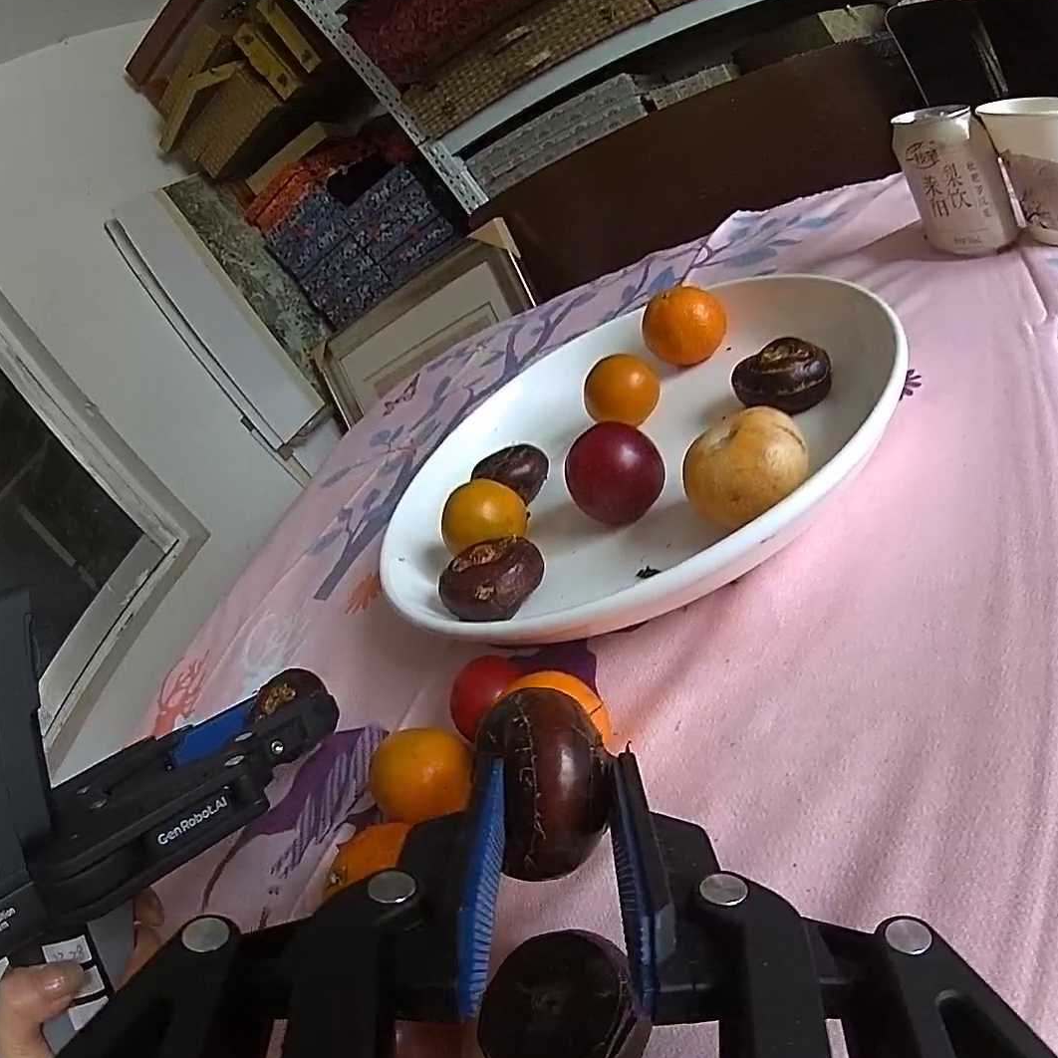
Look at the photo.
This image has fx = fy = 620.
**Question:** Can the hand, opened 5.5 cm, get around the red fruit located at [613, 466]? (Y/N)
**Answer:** Y

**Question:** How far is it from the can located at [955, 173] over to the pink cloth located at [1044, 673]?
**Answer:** Around 29.6 cm, point to point.

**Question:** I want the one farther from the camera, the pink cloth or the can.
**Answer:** That's the can.

